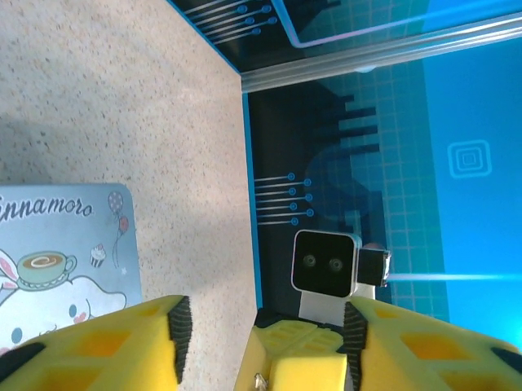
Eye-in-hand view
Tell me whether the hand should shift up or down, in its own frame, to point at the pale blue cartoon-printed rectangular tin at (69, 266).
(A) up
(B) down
B
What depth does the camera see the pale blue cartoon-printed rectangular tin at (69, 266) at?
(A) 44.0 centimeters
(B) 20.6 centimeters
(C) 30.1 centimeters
B
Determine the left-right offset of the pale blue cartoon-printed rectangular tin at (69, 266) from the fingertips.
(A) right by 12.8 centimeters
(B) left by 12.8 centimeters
B
